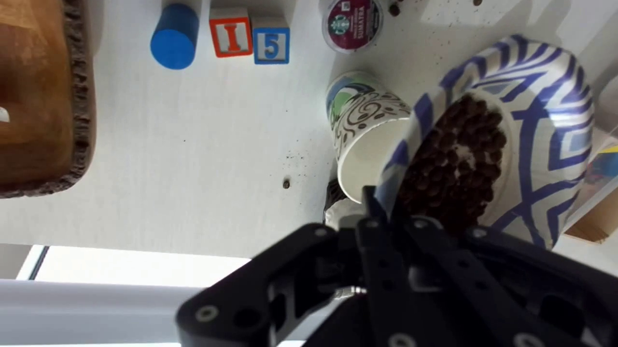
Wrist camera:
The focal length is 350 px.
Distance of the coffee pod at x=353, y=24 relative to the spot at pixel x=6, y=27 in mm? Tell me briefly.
Estimated: 256mm.
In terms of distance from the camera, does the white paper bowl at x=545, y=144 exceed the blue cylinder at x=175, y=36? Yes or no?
No.
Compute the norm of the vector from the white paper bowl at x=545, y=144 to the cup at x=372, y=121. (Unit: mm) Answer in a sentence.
I'd say 112mm.
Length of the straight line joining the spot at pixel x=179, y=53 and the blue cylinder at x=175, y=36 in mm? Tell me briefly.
~12mm
